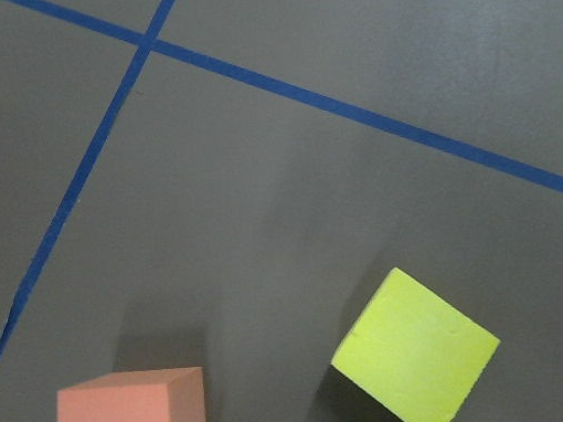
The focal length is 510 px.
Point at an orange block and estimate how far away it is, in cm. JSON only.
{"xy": [152, 407], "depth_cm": 24.9}
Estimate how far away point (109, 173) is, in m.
0.349
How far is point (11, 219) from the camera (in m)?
0.349
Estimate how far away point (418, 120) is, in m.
0.335
